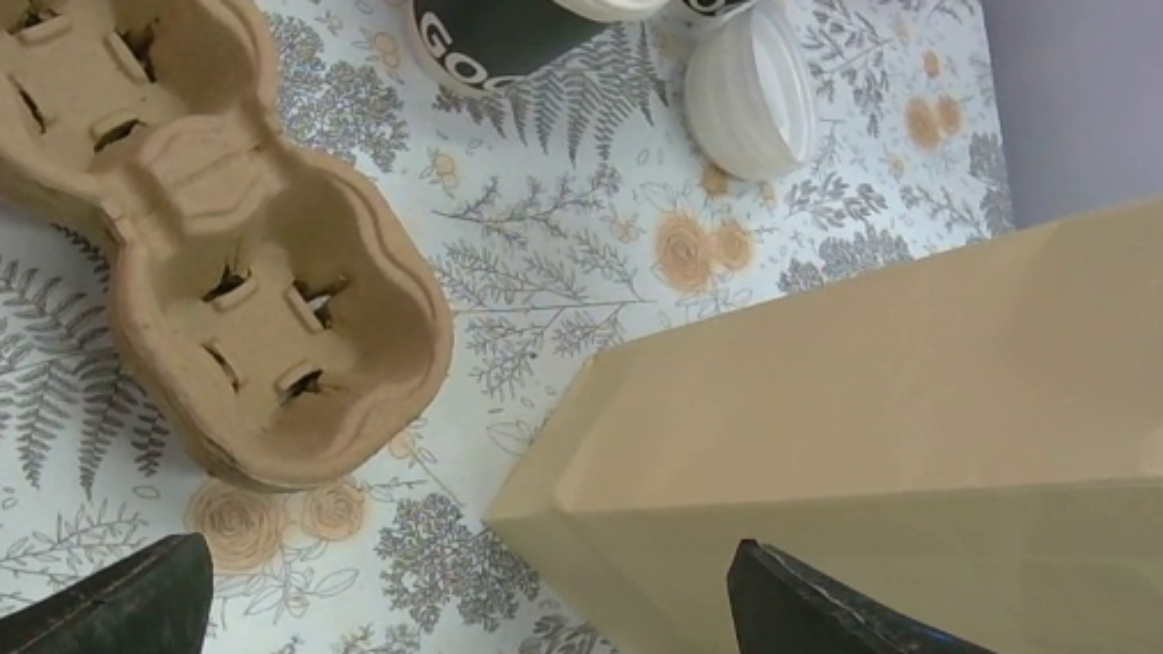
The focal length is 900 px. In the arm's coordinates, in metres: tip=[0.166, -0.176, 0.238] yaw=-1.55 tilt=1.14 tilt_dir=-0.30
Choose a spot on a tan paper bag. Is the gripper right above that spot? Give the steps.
Tan paper bag: at (985, 430)
Spot straight below the gripper: (139, 584)
Gap right in the image ≈ 0.152 m
Gap up in the image ≈ 0.038 m
Image right, in the arm's axes = (cos(yaw), sin(yaw)) = (cos(-1.55), sin(-1.55)) = (0.021, -1.000)
Image up, in the arm's axes = (-sin(yaw), cos(yaw)) = (1.000, 0.021)
Move = gap right × image right + gap up × image up = 0.152 × (0.021, -1.000) + 0.038 × (1.000, 0.021) = (0.041, -0.151) m
Target = tip + move = (0.166, -0.176) + (0.041, -0.151) = (0.207, -0.327) m
Length of the move = √(0.041² + (-0.151)²) = 0.156 m
Lined up (within 0.02 m)? 0.156 ≥ 0.02, so no
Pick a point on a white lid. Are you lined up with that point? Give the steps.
White lid: at (751, 90)
Spot straight below the gripper: (139, 584)
Gap right in the image ≈ 0.276 m
Gap up in the image ≈ 0.258 m
Image right, in the arm's axes = (cos(yaw), sin(yaw)) = (cos(-1.55), sin(-1.55)) = (0.021, -1.000)
Image up, in the arm's axes = (-sin(yaw), cos(yaw)) = (1.000, 0.021)
Move = gap right × image right + gap up × image up = 0.276 × (0.021, -1.000) + 0.258 × (1.000, 0.021) = (0.264, -0.271) m
Target = tip + move = (0.166, -0.176) + (0.264, -0.271) = (0.430, -0.447) m
Length of the move = √(0.264² + (-0.271)²) = 0.378 m
Lined up (within 0.02 m)? 0.378 ≥ 0.02, so no
